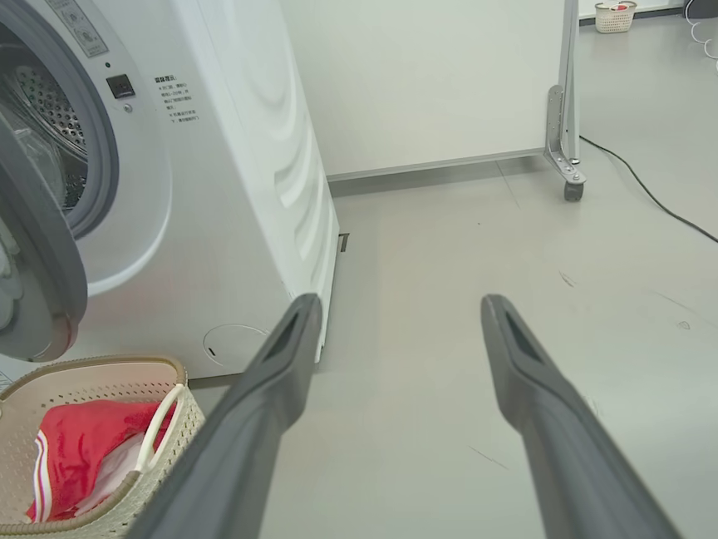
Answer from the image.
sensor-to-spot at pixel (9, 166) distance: 312 mm.
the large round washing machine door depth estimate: 337 mm.
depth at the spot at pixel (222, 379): 694 mm.
